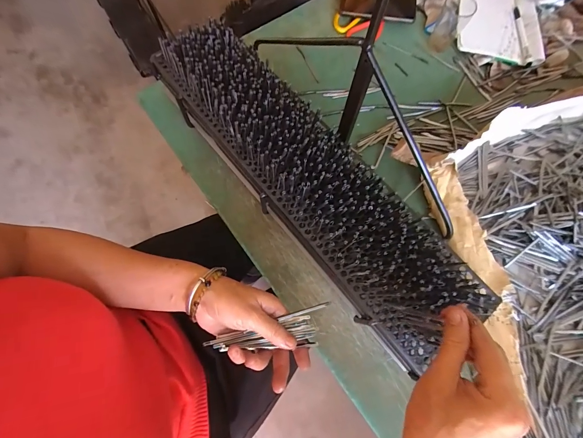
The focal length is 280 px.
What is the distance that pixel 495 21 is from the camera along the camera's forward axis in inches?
23.33

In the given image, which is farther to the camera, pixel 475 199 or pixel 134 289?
pixel 475 199

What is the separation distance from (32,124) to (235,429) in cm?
158.6

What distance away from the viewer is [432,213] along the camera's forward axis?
475 mm

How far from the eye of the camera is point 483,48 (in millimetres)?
572

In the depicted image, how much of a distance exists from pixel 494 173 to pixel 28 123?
5.830 feet

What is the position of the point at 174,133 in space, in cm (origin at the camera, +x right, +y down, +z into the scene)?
(-21.8, -15.9, 52.4)

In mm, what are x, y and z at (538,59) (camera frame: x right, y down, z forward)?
(492, -318, 561)

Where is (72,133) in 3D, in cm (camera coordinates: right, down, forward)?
(-97.6, -38.1, 126.0)

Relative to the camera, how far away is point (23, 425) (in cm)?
18.0

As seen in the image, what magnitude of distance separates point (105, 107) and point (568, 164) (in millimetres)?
1618

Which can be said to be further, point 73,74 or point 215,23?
point 73,74

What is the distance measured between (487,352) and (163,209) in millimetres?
1156

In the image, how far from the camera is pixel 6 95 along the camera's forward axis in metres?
1.354

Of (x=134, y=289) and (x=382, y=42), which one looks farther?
(x=382, y=42)

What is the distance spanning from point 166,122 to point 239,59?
0.646 feet

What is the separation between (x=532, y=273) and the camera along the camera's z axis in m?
0.441

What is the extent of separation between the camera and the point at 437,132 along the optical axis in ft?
1.749

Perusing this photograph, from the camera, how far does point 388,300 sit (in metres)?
0.345

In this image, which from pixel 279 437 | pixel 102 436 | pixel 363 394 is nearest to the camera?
pixel 102 436

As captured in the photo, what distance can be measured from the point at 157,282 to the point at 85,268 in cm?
7.6

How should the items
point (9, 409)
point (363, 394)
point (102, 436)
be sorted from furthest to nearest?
point (363, 394)
point (102, 436)
point (9, 409)

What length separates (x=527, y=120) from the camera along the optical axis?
20.16 inches
